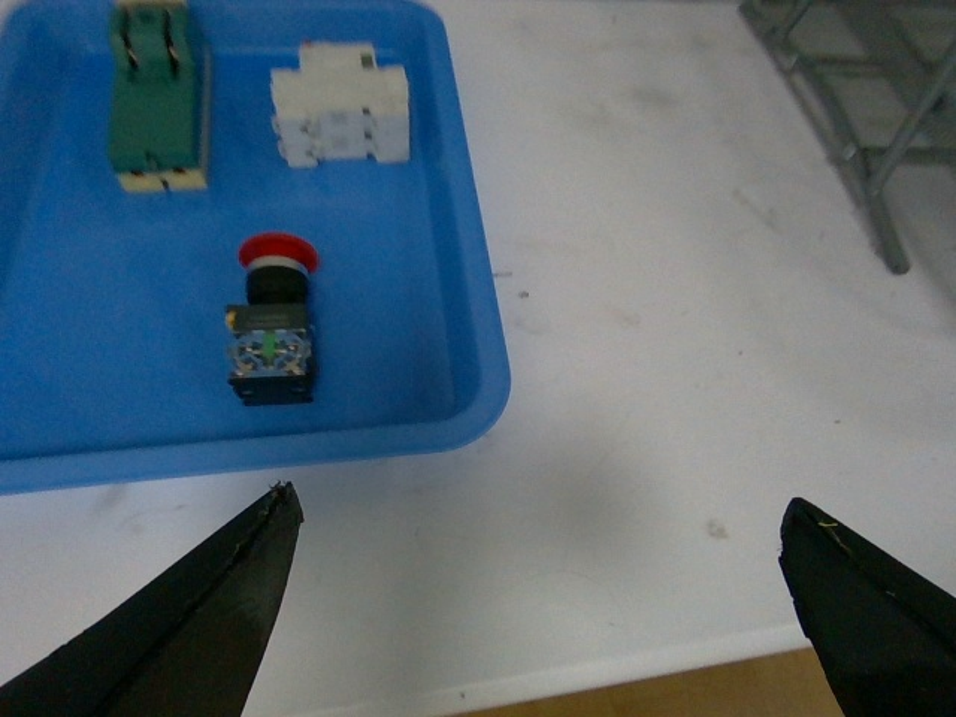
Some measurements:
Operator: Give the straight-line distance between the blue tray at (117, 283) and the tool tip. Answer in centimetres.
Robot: 29.4 centimetres.
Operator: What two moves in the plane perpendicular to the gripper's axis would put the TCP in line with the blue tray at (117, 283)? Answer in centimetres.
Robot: 19.7 centimetres to the left / 4.7 centimetres down.
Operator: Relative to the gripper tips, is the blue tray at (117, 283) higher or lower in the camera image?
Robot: Higher.
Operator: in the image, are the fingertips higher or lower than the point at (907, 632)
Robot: Higher.
